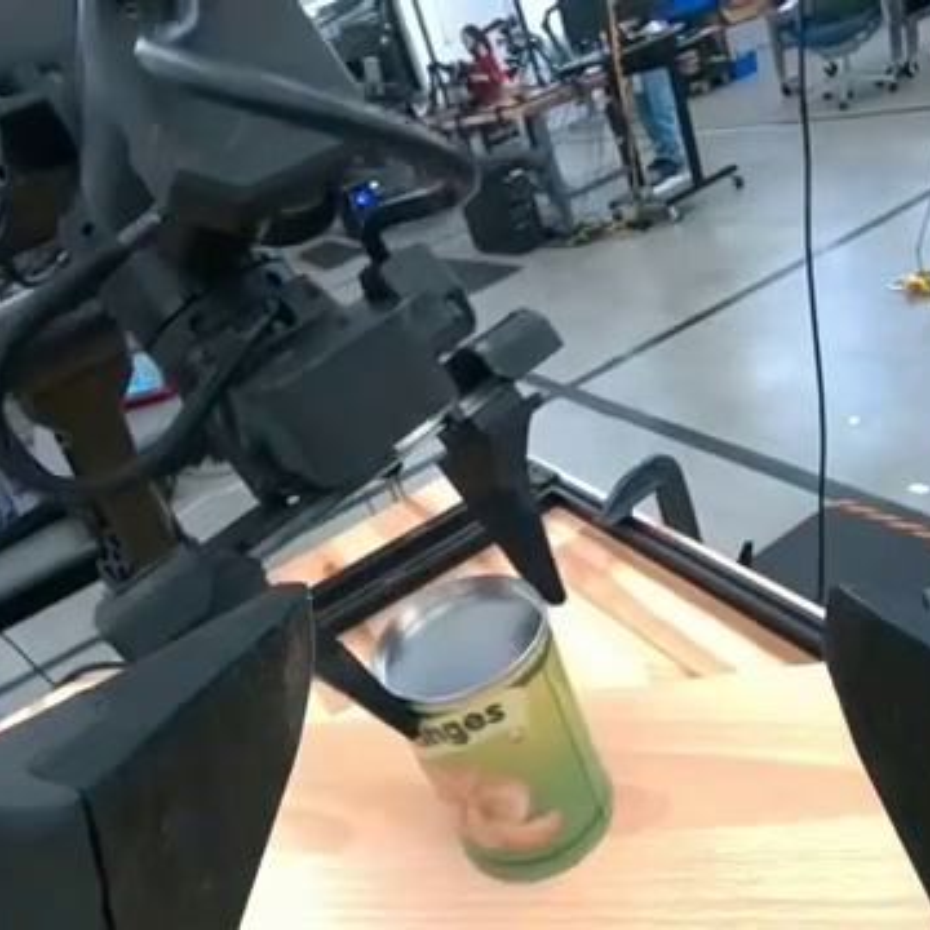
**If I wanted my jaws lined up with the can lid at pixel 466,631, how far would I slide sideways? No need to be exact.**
Around 1 inch to the left.

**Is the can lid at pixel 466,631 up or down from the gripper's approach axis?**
It's down.

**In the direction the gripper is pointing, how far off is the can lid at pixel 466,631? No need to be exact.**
7 inches forward.

